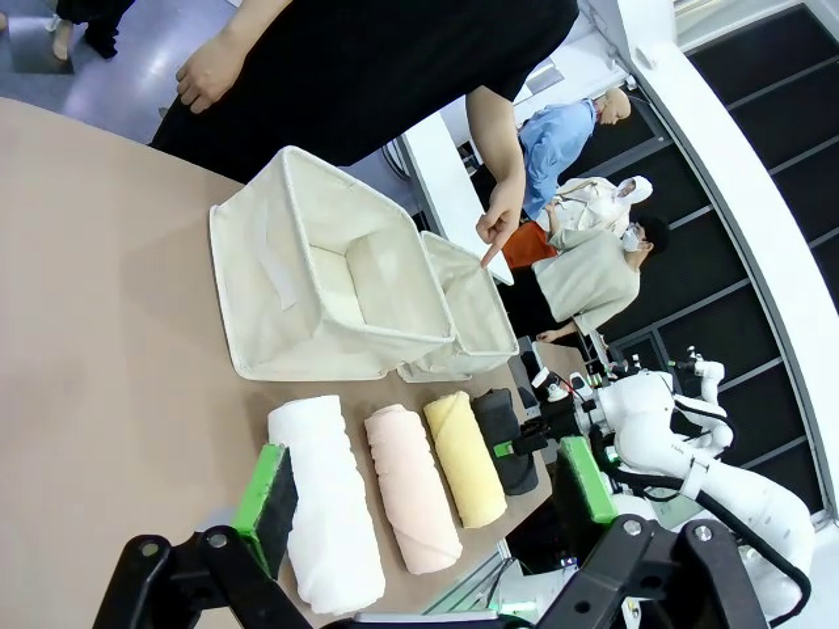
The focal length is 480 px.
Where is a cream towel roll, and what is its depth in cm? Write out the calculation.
Position in the image: (414, 498)
Edges: (382, 498), (441, 480)
Span in pixels = sqrt((441 - 382)^2 + (498 - 480)^2) = 62 px
True span: about 7.6 cm
Depth = focal length * true span / span in pixels = 480 * 7.6 / 62 = 58.8 cm
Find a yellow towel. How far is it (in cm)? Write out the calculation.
Position in the image: (455, 433)
Edges: (442, 397), (488, 523)
Span in pixels = sqrt((488 - 442)^2 + (523 - 397)^2) = 134 px
True span: about 20.9 cm
Depth = focal length * true span / span in pixels = 480 * 20.9 / 134 = 74.9 cm
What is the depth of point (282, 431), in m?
0.430
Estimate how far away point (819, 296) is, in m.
2.728
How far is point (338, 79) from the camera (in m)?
0.590
